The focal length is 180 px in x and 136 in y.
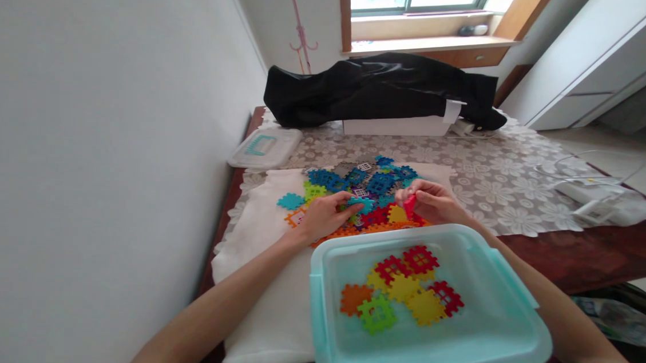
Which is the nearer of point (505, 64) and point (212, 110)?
point (212, 110)

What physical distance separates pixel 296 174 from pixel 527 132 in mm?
825

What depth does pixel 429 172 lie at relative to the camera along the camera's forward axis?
0.456 meters

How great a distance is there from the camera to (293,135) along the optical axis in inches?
25.33

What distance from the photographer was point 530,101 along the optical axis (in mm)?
1448

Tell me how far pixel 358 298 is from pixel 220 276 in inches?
10.25

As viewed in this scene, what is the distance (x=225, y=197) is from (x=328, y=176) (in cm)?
28.1

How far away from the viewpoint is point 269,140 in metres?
0.639

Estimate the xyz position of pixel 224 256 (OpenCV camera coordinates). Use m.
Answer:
(-0.193, 0.199, 0.390)

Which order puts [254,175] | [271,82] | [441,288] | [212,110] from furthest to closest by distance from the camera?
[212,110], [271,82], [254,175], [441,288]

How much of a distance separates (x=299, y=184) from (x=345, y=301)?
32.6cm

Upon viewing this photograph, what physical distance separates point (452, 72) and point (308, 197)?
24.12 inches

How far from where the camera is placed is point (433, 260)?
305 millimetres

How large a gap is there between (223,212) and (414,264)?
1.470 feet

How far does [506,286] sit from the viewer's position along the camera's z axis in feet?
0.614

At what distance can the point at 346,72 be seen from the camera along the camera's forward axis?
19.30 inches

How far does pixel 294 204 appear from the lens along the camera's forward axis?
17.09 inches

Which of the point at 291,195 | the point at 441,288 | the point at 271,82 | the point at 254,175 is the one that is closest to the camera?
the point at 441,288

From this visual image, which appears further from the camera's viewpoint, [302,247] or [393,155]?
[393,155]

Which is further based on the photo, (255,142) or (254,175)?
(255,142)

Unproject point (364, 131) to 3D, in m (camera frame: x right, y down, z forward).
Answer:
(0.148, -0.230, 0.621)

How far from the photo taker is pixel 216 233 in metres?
0.435

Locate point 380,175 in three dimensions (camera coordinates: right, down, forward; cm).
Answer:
(14.7, -1.9, 44.3)
